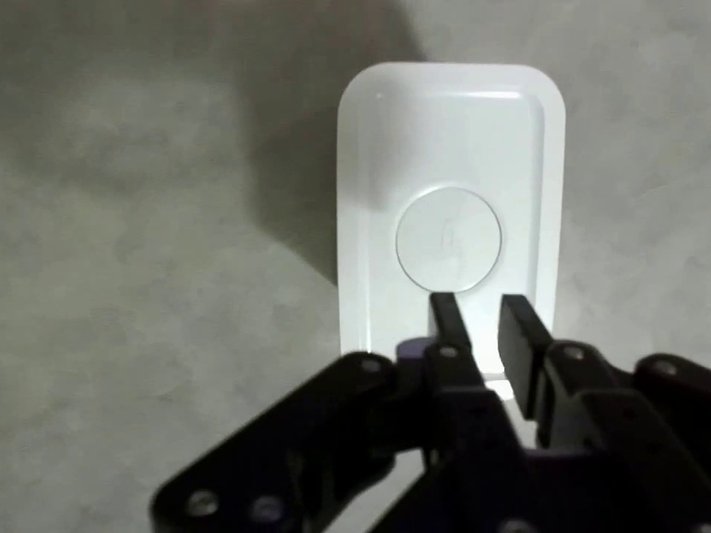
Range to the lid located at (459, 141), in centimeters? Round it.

25

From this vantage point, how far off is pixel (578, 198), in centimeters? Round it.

42

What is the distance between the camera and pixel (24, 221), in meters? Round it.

0.41

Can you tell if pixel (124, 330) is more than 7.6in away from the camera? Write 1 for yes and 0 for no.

1

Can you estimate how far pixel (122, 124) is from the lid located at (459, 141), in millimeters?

266

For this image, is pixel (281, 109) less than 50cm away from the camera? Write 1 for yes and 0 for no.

1

